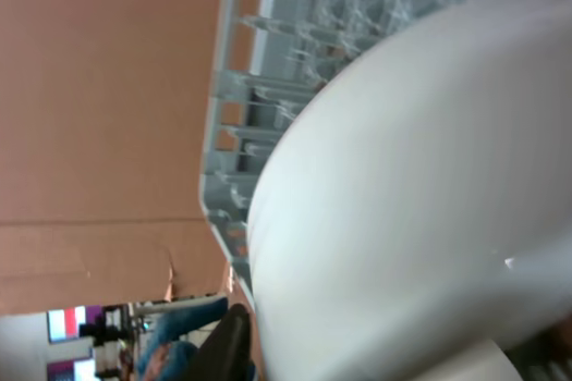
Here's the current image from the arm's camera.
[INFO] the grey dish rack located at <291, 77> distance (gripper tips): 33.4 centimetres
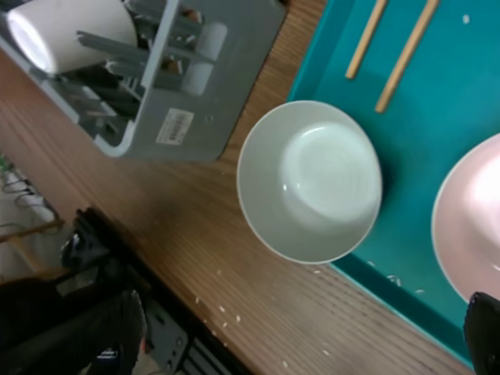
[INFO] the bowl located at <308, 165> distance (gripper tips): 20.5 centimetres
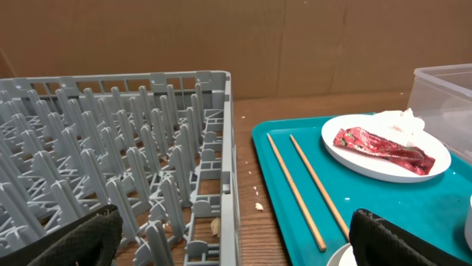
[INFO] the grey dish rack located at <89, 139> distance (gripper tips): 39.3 centimetres
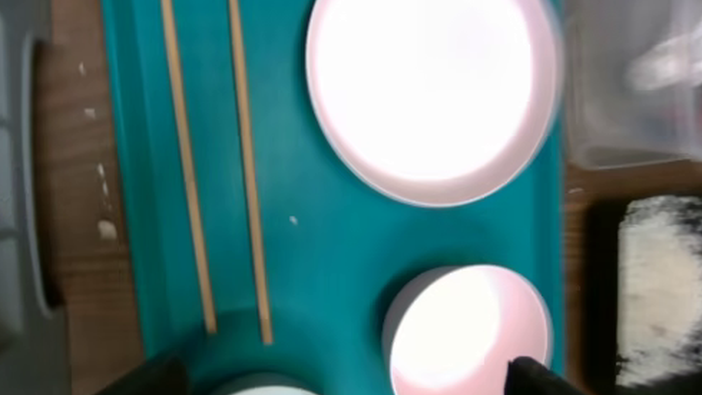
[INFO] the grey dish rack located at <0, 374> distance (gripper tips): 19.7 centimetres
